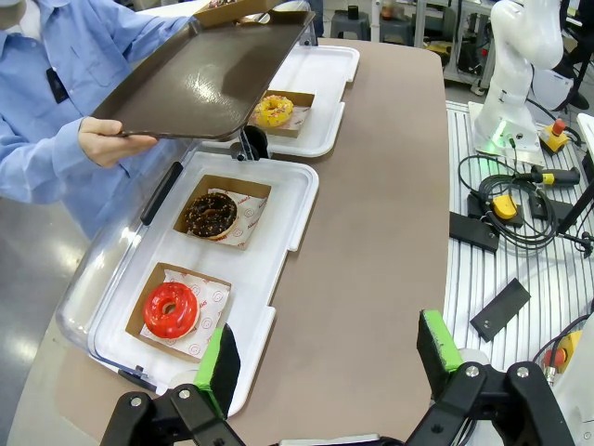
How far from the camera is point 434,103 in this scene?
2.394ft

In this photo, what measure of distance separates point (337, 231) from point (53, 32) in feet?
2.181

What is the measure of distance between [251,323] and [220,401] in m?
0.383

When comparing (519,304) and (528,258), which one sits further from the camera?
(528,258)

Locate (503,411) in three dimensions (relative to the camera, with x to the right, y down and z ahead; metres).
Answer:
(0.067, 0.059, 0.082)

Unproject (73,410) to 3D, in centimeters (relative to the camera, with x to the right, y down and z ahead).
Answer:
(-37.3, 30.6, 41.6)

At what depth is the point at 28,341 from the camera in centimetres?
135.4

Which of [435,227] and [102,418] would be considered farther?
[435,227]

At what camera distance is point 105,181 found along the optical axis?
0.622 m

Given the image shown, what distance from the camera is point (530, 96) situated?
67.29 inches

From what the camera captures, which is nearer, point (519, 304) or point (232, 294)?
point (232, 294)

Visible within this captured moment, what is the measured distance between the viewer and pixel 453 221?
2.309 ft

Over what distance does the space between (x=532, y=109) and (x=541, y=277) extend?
1804mm

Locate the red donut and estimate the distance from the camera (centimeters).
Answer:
[170, 308], 48.3 centimeters

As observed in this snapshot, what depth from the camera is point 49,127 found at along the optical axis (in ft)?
1.631

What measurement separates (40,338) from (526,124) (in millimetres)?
2277

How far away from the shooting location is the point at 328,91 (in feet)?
2.522

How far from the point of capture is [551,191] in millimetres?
721
